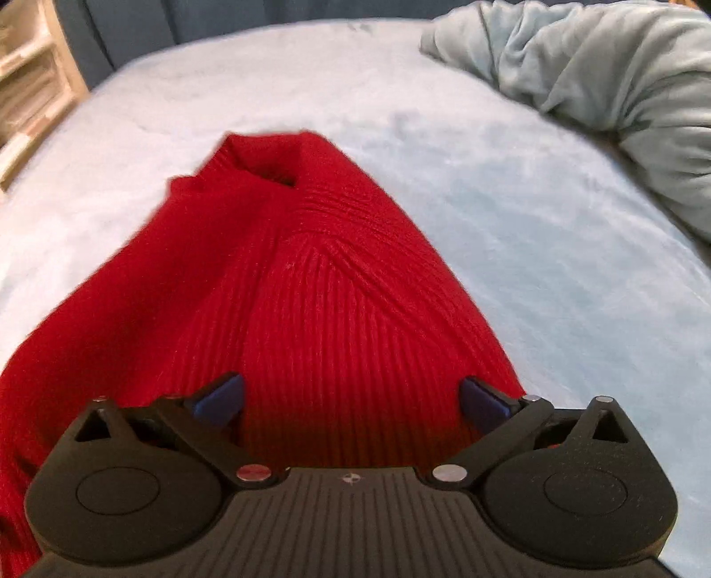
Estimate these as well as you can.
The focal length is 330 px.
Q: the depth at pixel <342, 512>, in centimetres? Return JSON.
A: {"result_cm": 4.7}
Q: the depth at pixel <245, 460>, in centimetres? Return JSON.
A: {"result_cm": 6.2}
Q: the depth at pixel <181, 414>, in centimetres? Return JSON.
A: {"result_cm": 7.8}
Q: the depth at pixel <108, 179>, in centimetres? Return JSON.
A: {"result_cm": 21.4}
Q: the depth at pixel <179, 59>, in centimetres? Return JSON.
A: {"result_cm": 43.7}
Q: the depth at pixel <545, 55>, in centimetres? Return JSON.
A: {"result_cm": 31.6}
